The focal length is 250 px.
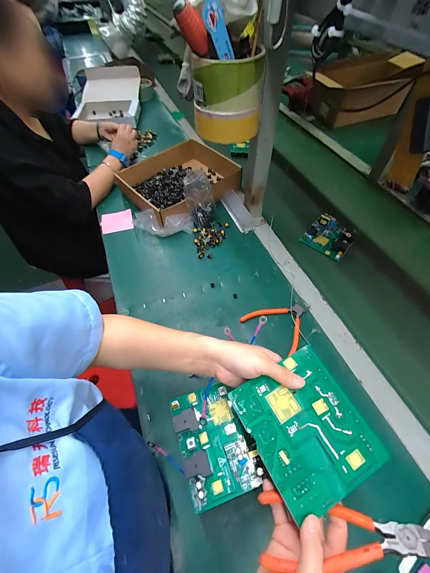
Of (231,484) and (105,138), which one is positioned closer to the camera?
(231,484)

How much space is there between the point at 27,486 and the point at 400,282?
714mm

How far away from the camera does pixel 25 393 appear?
0.185 m

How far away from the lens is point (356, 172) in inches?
33.04

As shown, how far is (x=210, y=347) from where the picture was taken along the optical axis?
0.294 m

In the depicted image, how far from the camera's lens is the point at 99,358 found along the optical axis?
330mm

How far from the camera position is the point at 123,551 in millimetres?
165

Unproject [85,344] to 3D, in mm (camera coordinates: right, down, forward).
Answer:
(-151, 68, 294)

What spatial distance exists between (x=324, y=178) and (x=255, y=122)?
0.572m

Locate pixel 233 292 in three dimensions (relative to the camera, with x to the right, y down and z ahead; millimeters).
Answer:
(42, 13, 577)

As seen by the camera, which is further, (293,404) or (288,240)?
(288,240)

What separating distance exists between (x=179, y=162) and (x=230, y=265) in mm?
429

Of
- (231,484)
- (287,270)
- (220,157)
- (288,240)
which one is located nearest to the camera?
(231,484)

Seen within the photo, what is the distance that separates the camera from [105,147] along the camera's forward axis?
913mm

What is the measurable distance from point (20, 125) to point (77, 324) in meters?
0.674

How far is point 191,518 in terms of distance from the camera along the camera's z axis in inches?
14.55

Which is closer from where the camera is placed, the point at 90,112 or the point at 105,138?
the point at 105,138

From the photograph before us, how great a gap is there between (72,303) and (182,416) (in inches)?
7.90

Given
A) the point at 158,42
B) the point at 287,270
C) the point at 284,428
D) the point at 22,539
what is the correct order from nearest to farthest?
the point at 22,539 → the point at 284,428 → the point at 287,270 → the point at 158,42

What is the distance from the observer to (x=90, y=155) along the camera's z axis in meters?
0.916

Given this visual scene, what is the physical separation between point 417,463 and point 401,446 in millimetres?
27

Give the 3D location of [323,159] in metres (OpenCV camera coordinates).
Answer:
(0.402, -0.470, 0.929)

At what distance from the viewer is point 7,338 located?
20.5cm
